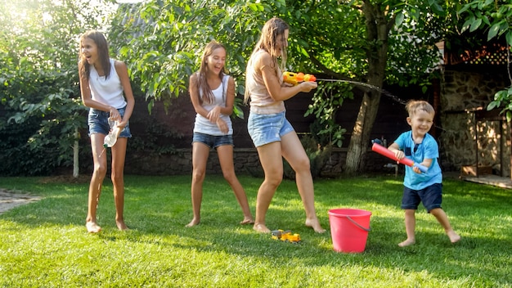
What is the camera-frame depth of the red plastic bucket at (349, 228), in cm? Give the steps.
Edges: (349, 208), (349, 253)
Actual size across the view ~ 26.7 cm
Size in pixels = 253 - 208 = 45 px
Focal length ~ 490 px
Depth = focal length * actual size / size in pixels = 490 * 26.7 / 45 = 290.7 cm
